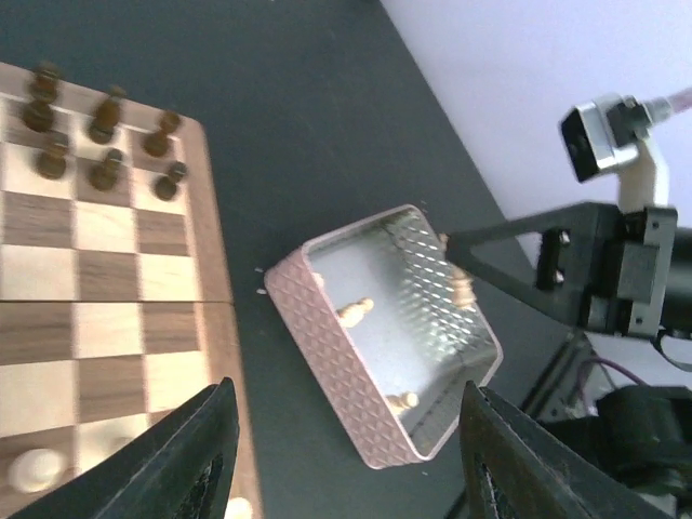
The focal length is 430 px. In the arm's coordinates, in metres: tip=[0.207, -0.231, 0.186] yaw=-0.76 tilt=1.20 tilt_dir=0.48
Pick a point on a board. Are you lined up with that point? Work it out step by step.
Board: at (119, 318)
Where the gripper would land if it went straight down: (119, 489)
Error right in the picture: about -0.030 m
Error up in the picture: about 0.074 m
Picture right, in the arm's axes = (cos(yaw), sin(yaw)) = (cos(-0.76), sin(-0.76)) = (0.725, -0.689)
Picture up, in the arm's axes = (-sin(yaw), cos(yaw)) = (0.689, 0.725)
Move = error right * picture right + error up * picture up = -0.030 * (0.725, -0.689) + 0.074 * (0.689, 0.725) = (0.029, 0.074) m
Goal = tip + move = (0.207, -0.231) + (0.029, 0.074) = (0.236, -0.157) m
Distance to move = sqrt(0.029^2 + 0.074^2) = 0.079 m
Lined up (within 0.02 m)? 0.079 >= 0.02, so no
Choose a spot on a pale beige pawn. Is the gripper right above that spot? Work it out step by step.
Pale beige pawn: at (37, 470)
Where the gripper would land if it went straight down: (119, 489)
Error right in the picture: about -0.040 m
Error up in the picture: about 0.000 m
Picture right, in the arm's axes = (cos(yaw), sin(yaw)) = (cos(-0.76), sin(-0.76)) = (0.725, -0.689)
Picture up, in the arm's axes = (-sin(yaw), cos(yaw)) = (0.689, 0.725)
Move = error right * picture right + error up * picture up = -0.040 * (0.725, -0.689) + 0.000 * (0.689, 0.725) = (-0.029, 0.028) m
Goal = tip + move = (0.207, -0.231) + (-0.029, 0.028) = (0.178, -0.203) m
Distance to move = sqrt((-0.029)^2 + 0.028^2) = 0.040 m
Lined up (within 0.02 m)? 0.040 >= 0.02, so no
